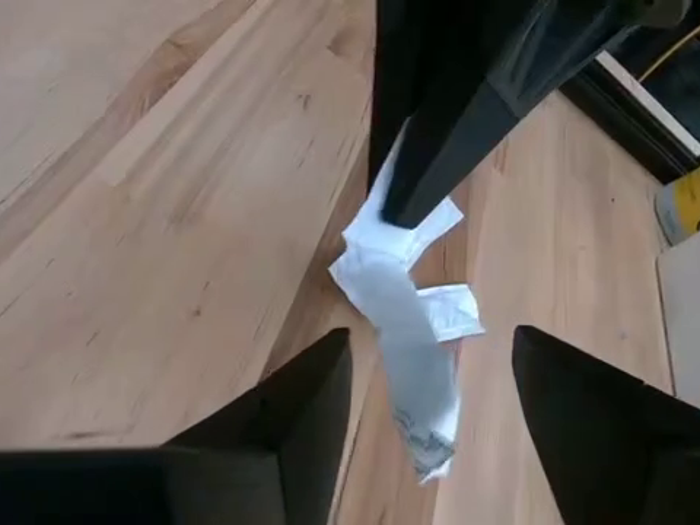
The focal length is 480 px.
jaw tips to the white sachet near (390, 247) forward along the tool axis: 1.1 cm.
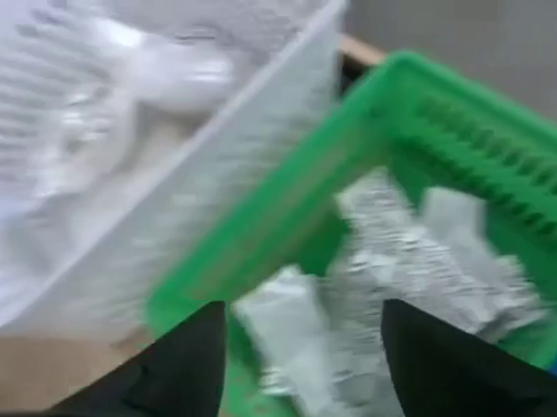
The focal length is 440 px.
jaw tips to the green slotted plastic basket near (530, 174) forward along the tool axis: 7.0 cm.
